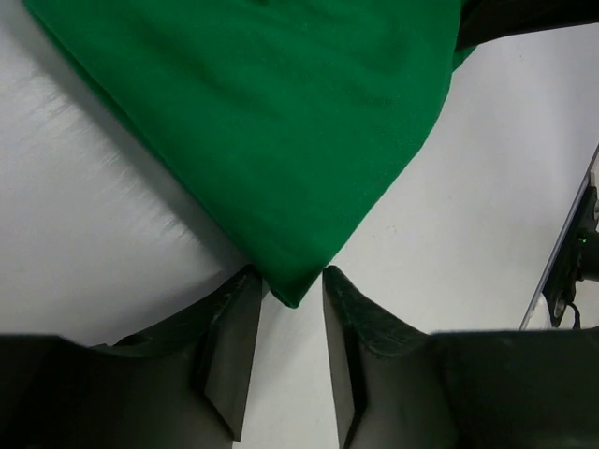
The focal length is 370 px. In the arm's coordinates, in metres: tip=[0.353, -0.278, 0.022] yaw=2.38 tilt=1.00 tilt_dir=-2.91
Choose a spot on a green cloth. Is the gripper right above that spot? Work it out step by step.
Green cloth: pixel (285, 109)
Where the gripper would land: (287, 269)
Gap right in the image: about -0.004 m
Gap up in the image: about 0.062 m
Image right, in the arm's axes = (cos(yaw), sin(yaw)) = (cos(2.38), sin(2.38)) = (-0.724, 0.690)
Image up, in the arm's axes = (-sin(yaw), cos(yaw)) = (-0.690, -0.724)
Move = gap right * image right + gap up * image up = -0.004 * (-0.724, 0.690) + 0.062 * (-0.690, -0.724) = (-0.040, -0.048) m
Target = tip + move = (0.353, -0.278) + (-0.040, -0.048) = (0.313, -0.326) m
Length of the move = sqrt((-0.040)^2 + (-0.048)^2) = 0.062 m
Lined up (within 0.02 m)? 0.062 >= 0.02, so no
